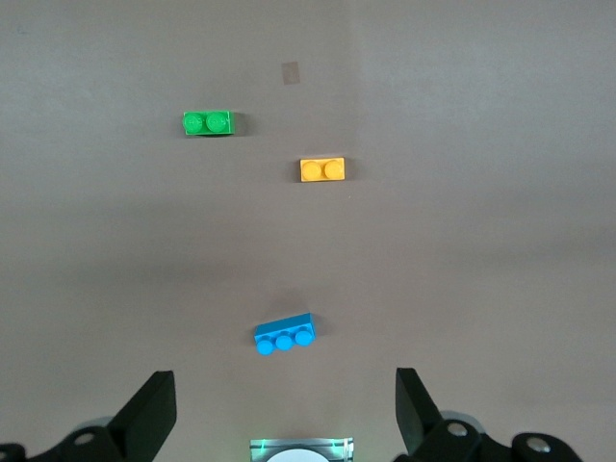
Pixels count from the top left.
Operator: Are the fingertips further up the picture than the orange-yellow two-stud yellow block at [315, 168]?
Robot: No.
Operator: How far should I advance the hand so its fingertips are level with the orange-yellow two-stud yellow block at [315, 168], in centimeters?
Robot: 37.6 centimeters.
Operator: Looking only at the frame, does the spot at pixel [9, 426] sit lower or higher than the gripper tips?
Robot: Lower.
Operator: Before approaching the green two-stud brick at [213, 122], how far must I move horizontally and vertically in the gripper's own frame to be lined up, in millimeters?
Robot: Left by 122 millimeters; up by 183 millimeters.
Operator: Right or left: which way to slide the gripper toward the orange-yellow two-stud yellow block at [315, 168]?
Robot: Right.
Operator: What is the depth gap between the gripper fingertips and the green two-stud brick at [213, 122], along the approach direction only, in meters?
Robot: 0.354 meters.
